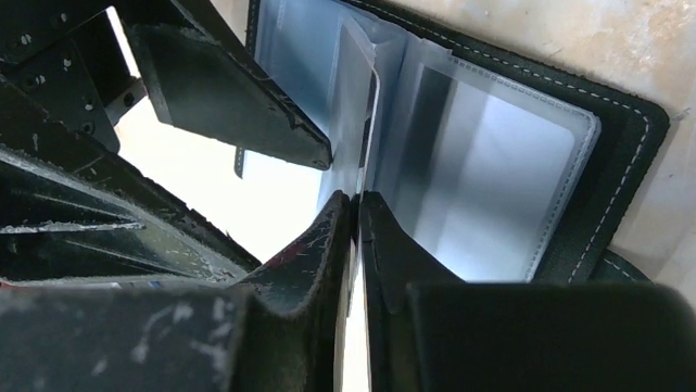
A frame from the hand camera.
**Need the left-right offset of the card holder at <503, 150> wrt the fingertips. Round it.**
4 centimetres right

